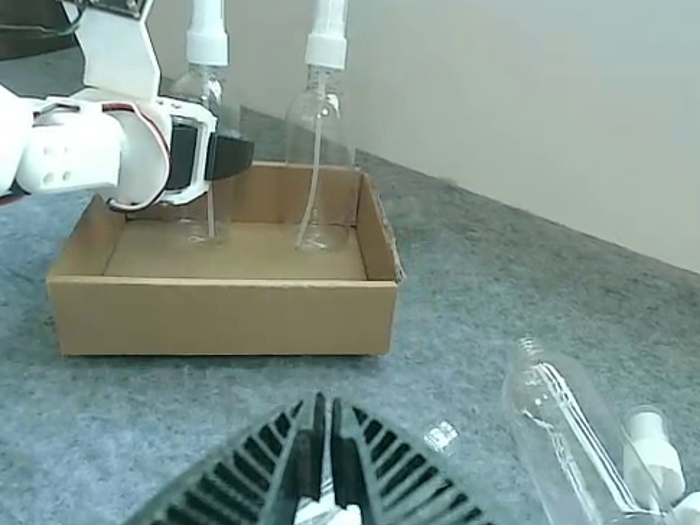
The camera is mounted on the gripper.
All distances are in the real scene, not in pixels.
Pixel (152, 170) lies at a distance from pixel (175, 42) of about 0.372 m.
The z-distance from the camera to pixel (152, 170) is 0.304 m.
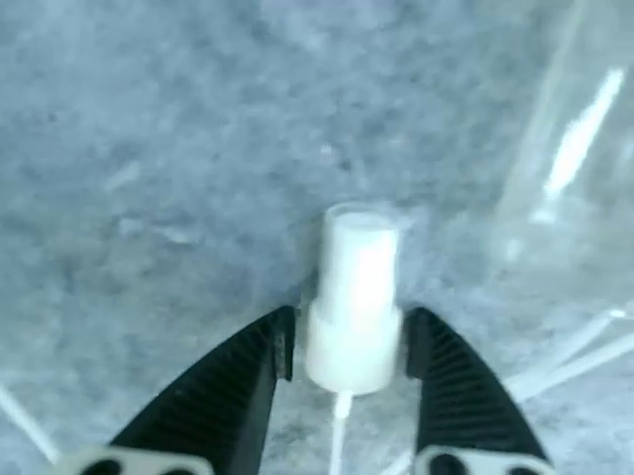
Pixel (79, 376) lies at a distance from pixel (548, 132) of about 0.138 m.
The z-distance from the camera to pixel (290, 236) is 0.109 m.
